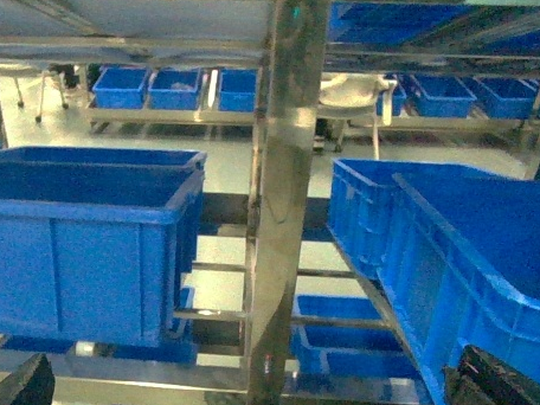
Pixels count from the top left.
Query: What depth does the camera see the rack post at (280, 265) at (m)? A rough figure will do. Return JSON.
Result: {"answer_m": 0.43}
